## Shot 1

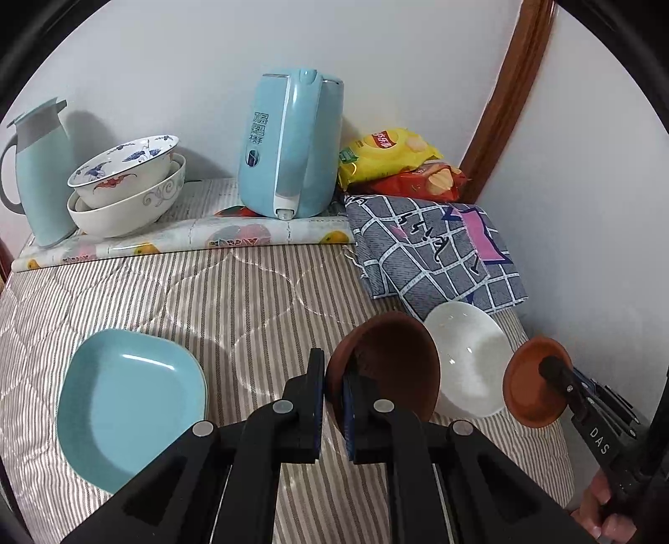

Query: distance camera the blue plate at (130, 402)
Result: ~159 mm.
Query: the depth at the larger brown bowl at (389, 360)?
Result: ~135 mm.
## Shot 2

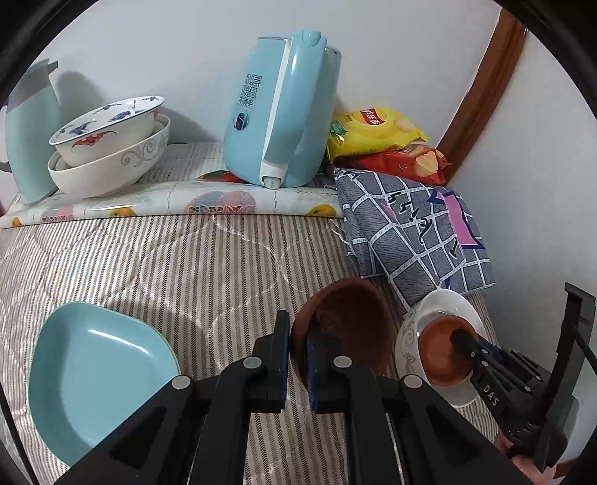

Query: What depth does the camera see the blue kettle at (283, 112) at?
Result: ~168 mm.
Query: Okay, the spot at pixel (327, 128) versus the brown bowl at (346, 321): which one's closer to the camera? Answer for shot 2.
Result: The brown bowl at (346, 321).
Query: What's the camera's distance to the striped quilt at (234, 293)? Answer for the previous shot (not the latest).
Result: ~269 mm.
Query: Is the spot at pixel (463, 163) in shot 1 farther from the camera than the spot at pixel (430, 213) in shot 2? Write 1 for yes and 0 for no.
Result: 1
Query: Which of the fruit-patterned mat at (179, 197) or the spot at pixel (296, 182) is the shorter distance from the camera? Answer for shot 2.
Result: The fruit-patterned mat at (179, 197).
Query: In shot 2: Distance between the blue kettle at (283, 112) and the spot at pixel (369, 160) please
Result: ~216 mm.
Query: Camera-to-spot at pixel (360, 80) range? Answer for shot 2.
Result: ~311 mm.
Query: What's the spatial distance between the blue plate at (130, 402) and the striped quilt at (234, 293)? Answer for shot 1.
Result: ~162 mm.
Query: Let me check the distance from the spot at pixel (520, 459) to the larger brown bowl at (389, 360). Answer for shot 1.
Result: ~274 mm.
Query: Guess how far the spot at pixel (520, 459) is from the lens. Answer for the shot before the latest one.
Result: ~200 mm.
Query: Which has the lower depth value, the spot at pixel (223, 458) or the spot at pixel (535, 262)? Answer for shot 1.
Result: The spot at pixel (223, 458).
